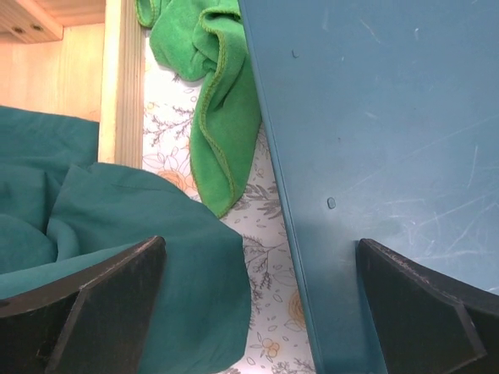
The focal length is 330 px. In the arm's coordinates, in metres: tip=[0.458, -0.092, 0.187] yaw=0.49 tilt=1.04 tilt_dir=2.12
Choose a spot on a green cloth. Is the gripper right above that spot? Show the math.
Green cloth: pixel (198, 40)
Spot straight below the gripper: (279, 254)
Error right in the picture ~ -0.075 m
Error up in the picture ~ 0.200 m
Picture right, in the arm's axes = (cos(yaw), sin(yaw)) = (cos(0.49), sin(0.49)) = (0.882, 0.471)
Picture up, in the arm's axes = (-sin(yaw), cos(yaw)) = (-0.471, 0.882)
Move = error right * picture right + error up * picture up = -0.075 * (0.882, 0.471) + 0.200 * (-0.471, 0.882) = (-0.160, 0.141) m
New position = tip + move = (0.458, -0.092) + (-0.160, 0.141) = (0.298, 0.049) m
Distance to move = sqrt((-0.160)**2 + 0.141**2) = 0.213 m
Lined up (within 0.02 m)? 0.213 >= 0.02, so no
